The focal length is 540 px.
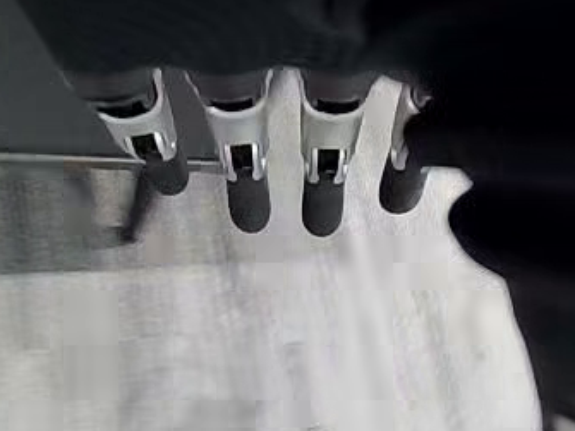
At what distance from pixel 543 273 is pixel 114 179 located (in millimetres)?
627

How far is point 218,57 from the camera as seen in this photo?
8.3cm

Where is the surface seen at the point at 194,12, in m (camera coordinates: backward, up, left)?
(-0.076, 0.026, 0.012)

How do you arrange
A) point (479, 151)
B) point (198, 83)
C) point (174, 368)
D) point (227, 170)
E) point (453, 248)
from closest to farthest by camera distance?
point (479, 151)
point (198, 83)
point (227, 170)
point (174, 368)
point (453, 248)

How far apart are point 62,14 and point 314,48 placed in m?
0.036

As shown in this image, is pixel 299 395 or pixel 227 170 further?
pixel 299 395

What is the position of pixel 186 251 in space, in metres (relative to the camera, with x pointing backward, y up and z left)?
(-0.641, -0.044, 0.120)

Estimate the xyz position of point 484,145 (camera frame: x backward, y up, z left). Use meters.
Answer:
(-0.065, 0.008, -0.023)

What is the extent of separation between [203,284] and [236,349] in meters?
0.087

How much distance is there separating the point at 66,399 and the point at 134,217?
8.49 inches

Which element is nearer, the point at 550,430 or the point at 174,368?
the point at 550,430

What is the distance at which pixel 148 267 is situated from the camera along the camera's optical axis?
0.615m

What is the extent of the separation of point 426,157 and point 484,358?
2.477ft

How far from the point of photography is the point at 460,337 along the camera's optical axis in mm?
750

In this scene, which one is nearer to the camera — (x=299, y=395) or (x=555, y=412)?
(x=555, y=412)

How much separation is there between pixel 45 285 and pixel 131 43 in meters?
0.541

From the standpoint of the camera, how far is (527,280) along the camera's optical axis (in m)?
0.068

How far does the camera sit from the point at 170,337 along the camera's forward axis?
590 millimetres

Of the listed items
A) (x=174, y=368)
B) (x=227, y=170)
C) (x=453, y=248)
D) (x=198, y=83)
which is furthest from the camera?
(x=453, y=248)

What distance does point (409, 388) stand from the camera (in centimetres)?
68.1

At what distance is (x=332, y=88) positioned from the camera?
0.398 ft

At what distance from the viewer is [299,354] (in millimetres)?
642

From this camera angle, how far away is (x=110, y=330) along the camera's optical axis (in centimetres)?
56.8
